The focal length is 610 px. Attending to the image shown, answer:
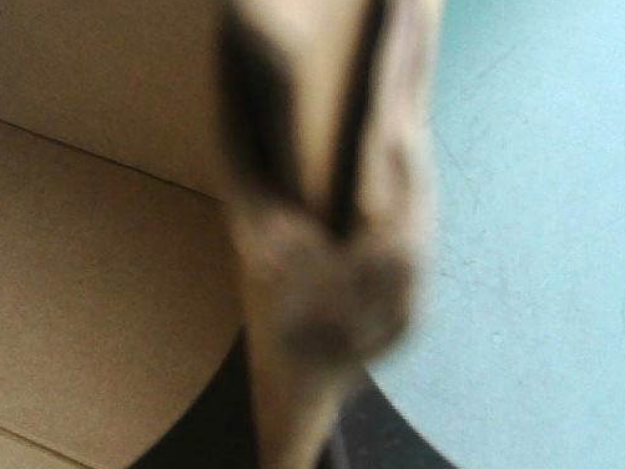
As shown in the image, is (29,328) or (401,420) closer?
(401,420)

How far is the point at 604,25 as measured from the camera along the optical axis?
0.899 feet

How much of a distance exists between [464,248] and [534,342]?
0.128 ft

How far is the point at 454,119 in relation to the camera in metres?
0.250

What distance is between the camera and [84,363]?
20.0 centimetres

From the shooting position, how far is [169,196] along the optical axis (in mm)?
219

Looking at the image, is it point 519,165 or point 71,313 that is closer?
point 71,313

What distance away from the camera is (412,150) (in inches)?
9.47

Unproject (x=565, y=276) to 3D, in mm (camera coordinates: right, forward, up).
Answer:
(91, 229, -15)

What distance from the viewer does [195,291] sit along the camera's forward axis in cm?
21.0

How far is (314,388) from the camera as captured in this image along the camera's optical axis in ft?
0.314

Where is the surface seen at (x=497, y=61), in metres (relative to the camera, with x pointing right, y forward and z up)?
(0.078, 0.263, 0.073)

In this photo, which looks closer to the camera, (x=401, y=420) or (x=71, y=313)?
(x=401, y=420)

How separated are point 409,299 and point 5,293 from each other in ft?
0.447

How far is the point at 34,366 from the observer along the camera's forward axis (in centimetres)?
19.8

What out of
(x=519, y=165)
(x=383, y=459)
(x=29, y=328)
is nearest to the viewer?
(x=383, y=459)

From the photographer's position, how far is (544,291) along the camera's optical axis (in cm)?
22.6

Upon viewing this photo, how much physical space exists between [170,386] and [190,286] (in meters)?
0.033

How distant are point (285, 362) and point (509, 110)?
0.618ft

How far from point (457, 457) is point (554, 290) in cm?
6.9

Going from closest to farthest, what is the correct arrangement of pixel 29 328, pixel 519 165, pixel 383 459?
pixel 383 459 < pixel 29 328 < pixel 519 165

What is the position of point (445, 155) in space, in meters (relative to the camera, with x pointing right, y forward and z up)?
(0.052, 0.244, 0.031)

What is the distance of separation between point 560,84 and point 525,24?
1.29 inches
